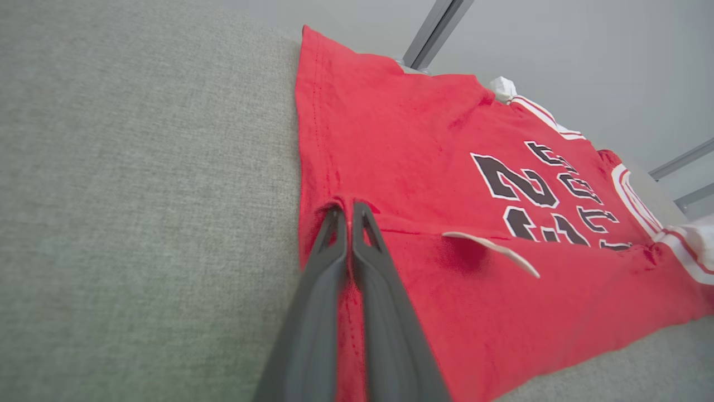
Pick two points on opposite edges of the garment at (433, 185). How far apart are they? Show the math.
True span ~ 27.5 cm
Endpoints: (299, 65), (614, 348)
Span in pixels = sqrt((614 - 299)**2 + (348 - 65)**2) = 423 px
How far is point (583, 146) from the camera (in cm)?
34.6
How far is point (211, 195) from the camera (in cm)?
12.2
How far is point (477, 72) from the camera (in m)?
0.617
